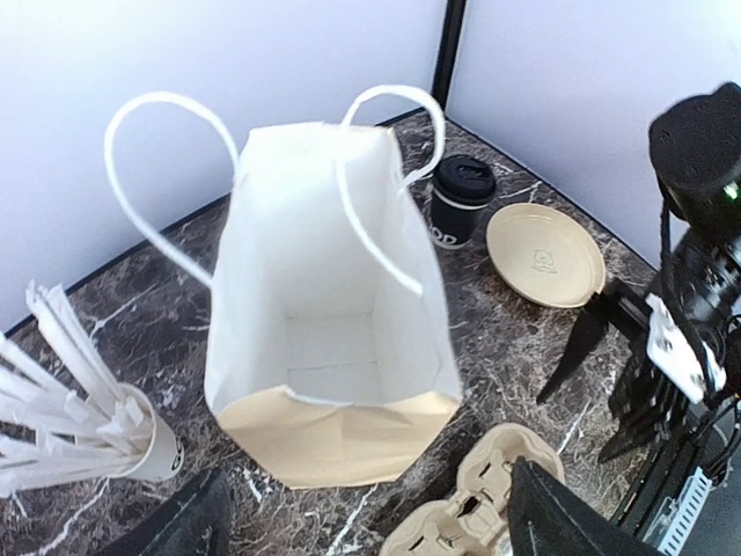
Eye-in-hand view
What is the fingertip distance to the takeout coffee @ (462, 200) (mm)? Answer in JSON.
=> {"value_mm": 429}
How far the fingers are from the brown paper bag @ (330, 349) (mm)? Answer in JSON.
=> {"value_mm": 377}
